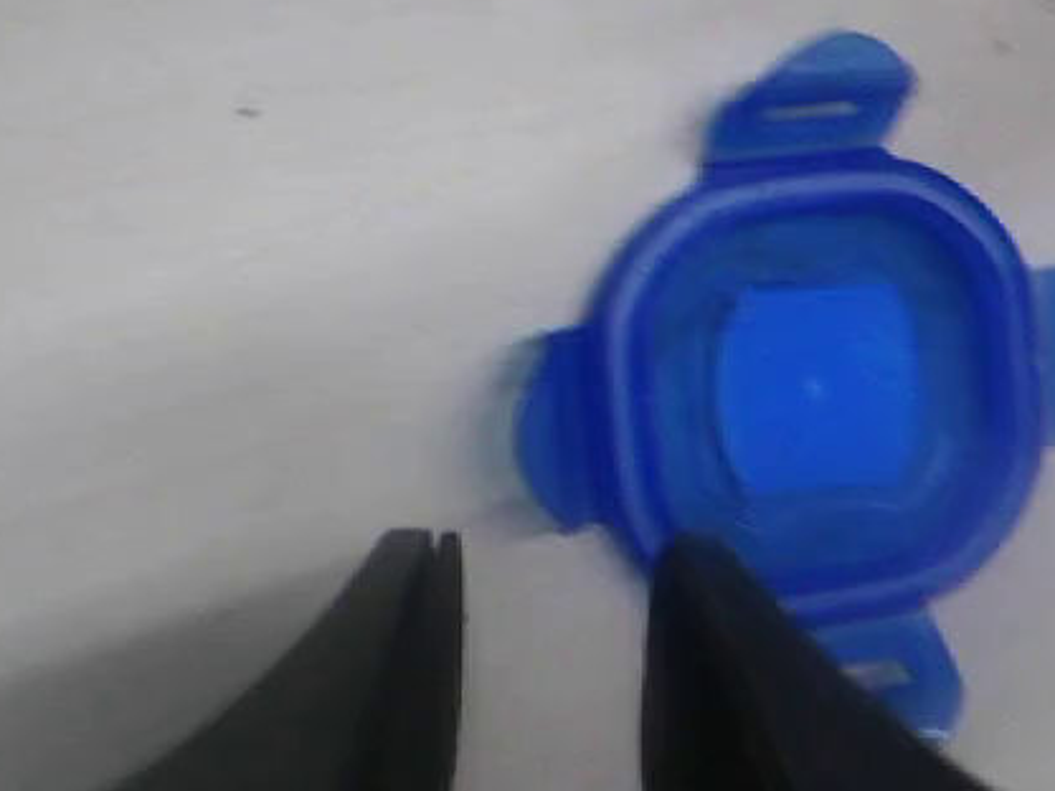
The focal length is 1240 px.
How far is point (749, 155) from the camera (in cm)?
21.4
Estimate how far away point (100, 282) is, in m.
0.195
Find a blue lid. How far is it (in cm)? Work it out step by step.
Pixel: (822, 373)
Opposite edges: (650, 218), (1003, 538)
Apparent size = sqrt((1003 - 650)^2 + (538 - 218)^2) = 476 px
Real size ≈ 8.1 cm
Distance from the camera = focal length * real size / apparent size = 1240 * 8.1 / 476 = 21.1 cm
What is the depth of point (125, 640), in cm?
19.4
